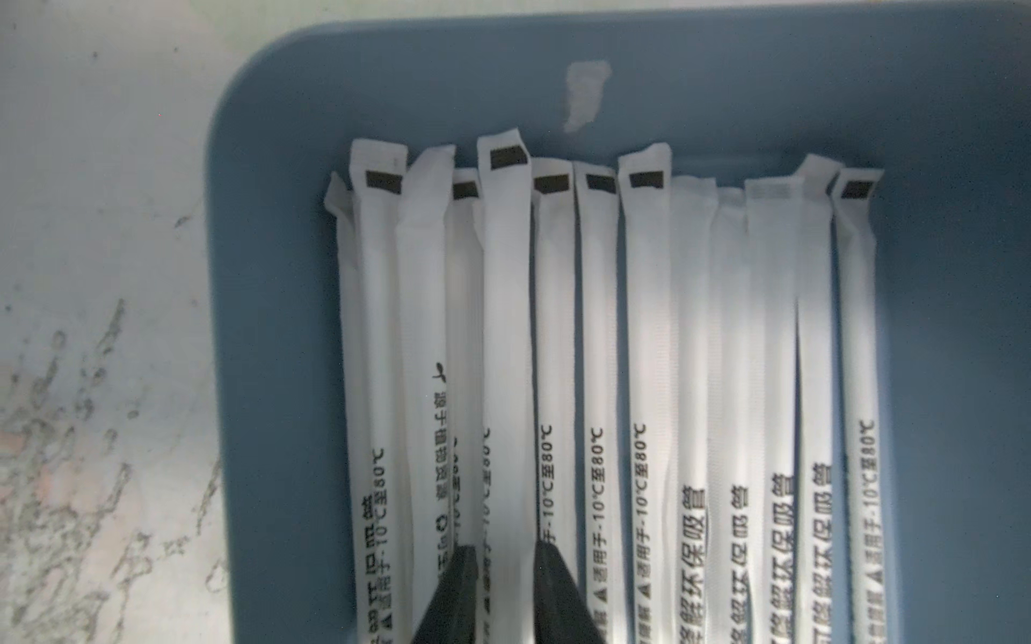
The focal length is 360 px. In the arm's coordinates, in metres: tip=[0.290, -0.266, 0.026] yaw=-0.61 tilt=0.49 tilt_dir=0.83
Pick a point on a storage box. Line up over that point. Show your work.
Storage box: at (897, 88)
Going straight down, the gripper lands at: (503, 546)
Offset right in the picture ≈ 0.088 m
Offset up in the picture ≈ 0.104 m
Picture right, in the arm's axes = (cos(yaw), sin(yaw)) = (cos(-0.61), sin(-0.61)) = (0.820, -0.573)
Picture up, in the arm's axes = (-sin(yaw), cos(yaw)) = (0.573, 0.820)
Move = offset right × picture right + offset up × picture up = 0.088 × (0.820, -0.573) + 0.104 × (0.573, 0.820) = (0.132, 0.035) m
Goal = tip + move = (0.290, -0.266) + (0.132, 0.035) = (0.422, -0.231) m
Length of the move = √(0.132² + 0.035²) = 0.137 m
Lined up to begin with (within 0.02 m)? 0.137 ≥ 0.02, so no
